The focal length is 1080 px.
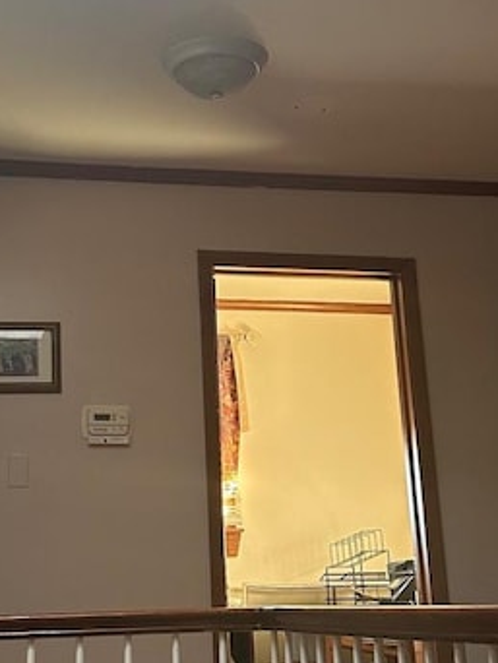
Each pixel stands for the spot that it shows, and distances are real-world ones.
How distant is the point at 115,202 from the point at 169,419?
2.67 feet

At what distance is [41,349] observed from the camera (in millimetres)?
3681

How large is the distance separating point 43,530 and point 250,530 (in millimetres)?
3189

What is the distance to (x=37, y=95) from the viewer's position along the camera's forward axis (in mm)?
3259

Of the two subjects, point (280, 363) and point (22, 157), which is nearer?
point (22, 157)

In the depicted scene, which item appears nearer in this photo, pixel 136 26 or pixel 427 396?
pixel 136 26

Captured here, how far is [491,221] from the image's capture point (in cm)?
429

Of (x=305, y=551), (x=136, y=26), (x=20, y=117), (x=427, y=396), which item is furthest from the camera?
(x=305, y=551)

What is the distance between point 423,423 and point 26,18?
209 cm

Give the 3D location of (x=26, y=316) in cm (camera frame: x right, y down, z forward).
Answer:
(-78, -5, 369)

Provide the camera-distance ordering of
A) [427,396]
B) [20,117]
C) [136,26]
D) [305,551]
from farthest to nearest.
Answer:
[305,551], [427,396], [20,117], [136,26]

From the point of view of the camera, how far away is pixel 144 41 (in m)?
2.96

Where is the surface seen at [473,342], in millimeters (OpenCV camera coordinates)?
(845, 36, 4160)

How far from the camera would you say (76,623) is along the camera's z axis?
2676mm

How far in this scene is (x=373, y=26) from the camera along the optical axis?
2960 mm

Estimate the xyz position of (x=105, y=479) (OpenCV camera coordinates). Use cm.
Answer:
(-49, 50, 367)

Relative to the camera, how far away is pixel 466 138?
12.5 ft

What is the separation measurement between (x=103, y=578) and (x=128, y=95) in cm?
158

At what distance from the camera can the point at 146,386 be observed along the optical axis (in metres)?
3.77

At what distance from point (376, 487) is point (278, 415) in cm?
77

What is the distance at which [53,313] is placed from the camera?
147 inches

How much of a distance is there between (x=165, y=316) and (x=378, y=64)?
1199mm

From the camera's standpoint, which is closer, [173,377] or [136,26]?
[136,26]
